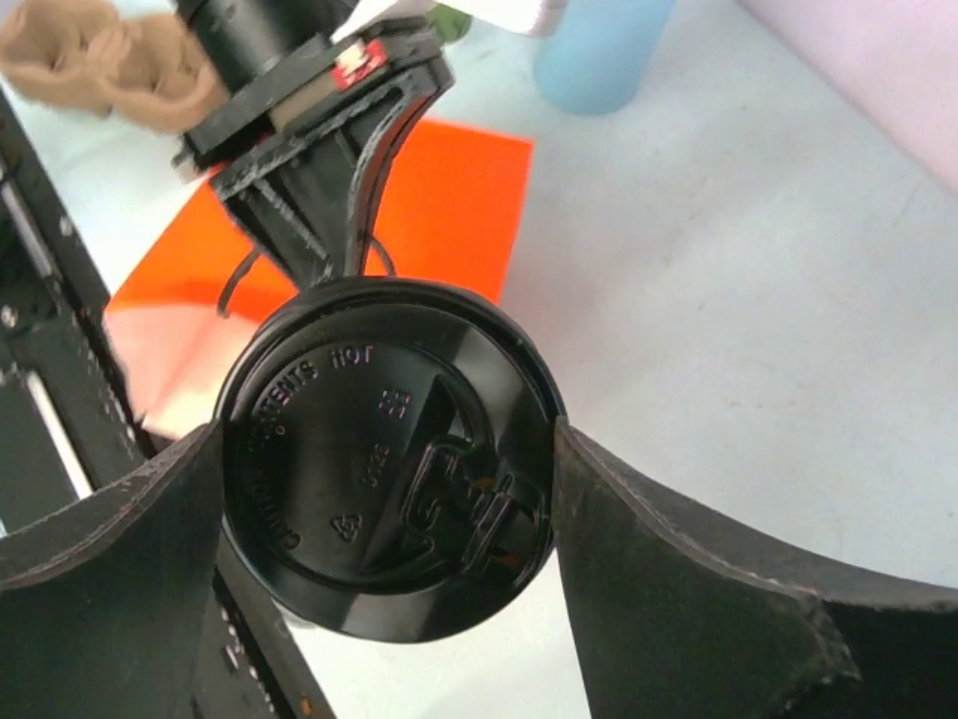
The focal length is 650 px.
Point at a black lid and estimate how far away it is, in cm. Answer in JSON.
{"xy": [392, 403], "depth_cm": 14.2}
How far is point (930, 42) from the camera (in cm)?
55.4
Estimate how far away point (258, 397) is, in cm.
14.3
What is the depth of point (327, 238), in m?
0.28
